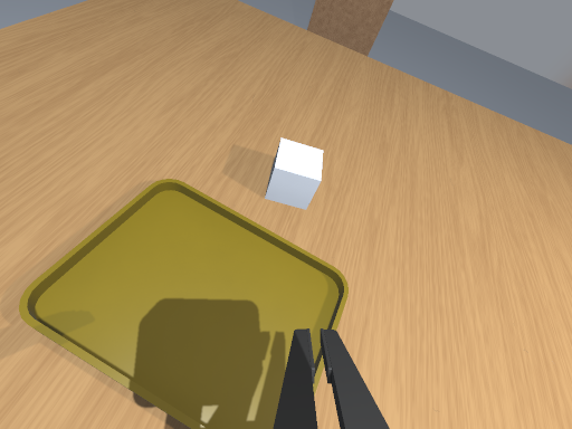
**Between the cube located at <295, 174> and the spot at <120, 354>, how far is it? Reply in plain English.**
16.7 cm or so.

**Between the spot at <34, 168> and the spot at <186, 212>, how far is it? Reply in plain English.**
11.8 cm or so.

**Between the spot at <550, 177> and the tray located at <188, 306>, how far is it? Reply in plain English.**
53.0 cm or so.

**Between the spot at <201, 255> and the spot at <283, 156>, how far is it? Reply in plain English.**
10.3 cm or so.

